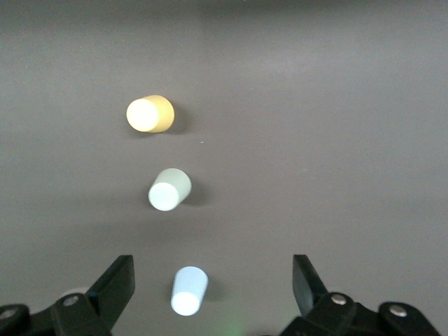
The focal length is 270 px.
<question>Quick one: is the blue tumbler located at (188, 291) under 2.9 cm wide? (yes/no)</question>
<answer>No</answer>
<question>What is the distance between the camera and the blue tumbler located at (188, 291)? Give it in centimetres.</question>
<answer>55.8 cm</answer>
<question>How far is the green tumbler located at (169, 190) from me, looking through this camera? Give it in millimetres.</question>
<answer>500 mm</answer>
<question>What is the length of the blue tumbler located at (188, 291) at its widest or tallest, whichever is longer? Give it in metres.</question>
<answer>0.105 m</answer>
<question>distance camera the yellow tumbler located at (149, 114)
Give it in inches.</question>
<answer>18.6 in</answer>
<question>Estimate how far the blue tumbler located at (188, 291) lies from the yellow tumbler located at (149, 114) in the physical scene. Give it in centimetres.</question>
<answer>36.4 cm</answer>
